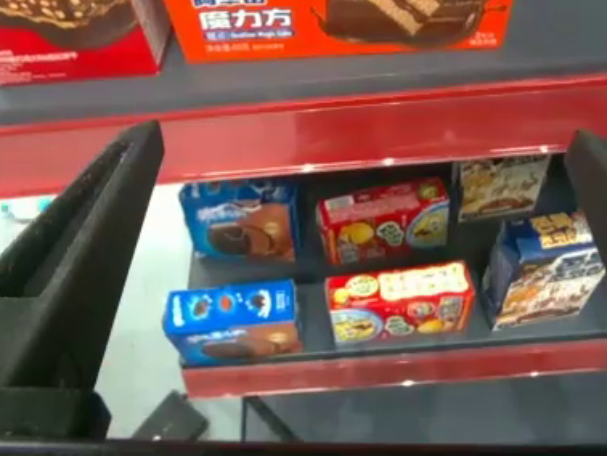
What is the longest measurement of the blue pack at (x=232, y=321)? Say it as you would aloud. Five inches.
